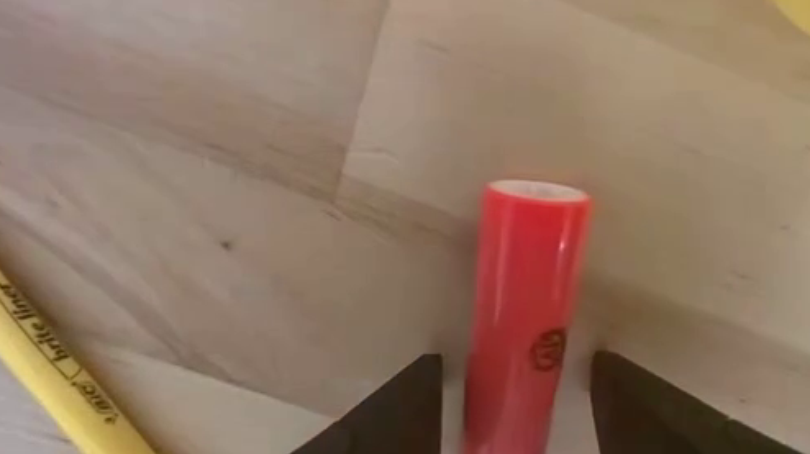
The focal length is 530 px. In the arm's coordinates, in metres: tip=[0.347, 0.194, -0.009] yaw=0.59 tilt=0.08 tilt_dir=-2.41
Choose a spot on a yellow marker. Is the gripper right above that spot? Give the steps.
Yellow marker: at (43, 354)
Spot straight below the gripper: (524, 374)
Offset right in the picture ~ -0.098 m
Offset up in the picture ~ 0.004 m
Picture right, in the arm's axes = (cos(yaw), sin(yaw)) = (cos(0.59), sin(0.59)) = (0.831, 0.556)
Picture up, in the arm's axes = (-sin(yaw), cos(yaw)) = (-0.556, 0.831)
Move = offset right * picture right + offset up * picture up = -0.098 * (0.831, 0.556) + 0.004 * (-0.556, 0.831) = (-0.084, -0.051) m
New position = tip + move = (0.347, 0.194) + (-0.084, -0.051) = (0.263, 0.143) m
Length of the move = sqrt((-0.084)**2 + (-0.051)**2) = 0.098 m
Lined up (within 0.02 m)? 0.098 >= 0.02, so no
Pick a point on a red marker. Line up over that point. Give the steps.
Red marker: at (527, 297)
Spot straight below the gripper: (524, 374)
Offset right in the picture ~ -0.002 m
Offset up in the picture ~ 0.023 m
Picture right, in the arm's axes = (cos(yaw), sin(yaw)) = (cos(0.59), sin(0.59)) = (0.831, 0.556)
Picture up, in the arm's axes = (-sin(yaw), cos(yaw)) = (-0.556, 0.831)
Move = offset right * picture right + offset up * picture up = -0.002 * (0.831, 0.556) + 0.023 * (-0.556, 0.831) = (-0.014, 0.018) m
New position = tip + move = (0.347, 0.194) + (-0.014, 0.018) = (0.333, 0.212) m
Length of the move = sqrt((-0.014)**2 + 0.018**2) = 0.023 m
Lined up before the move (within 0.02 m)? 0.023 >= 0.02, so no
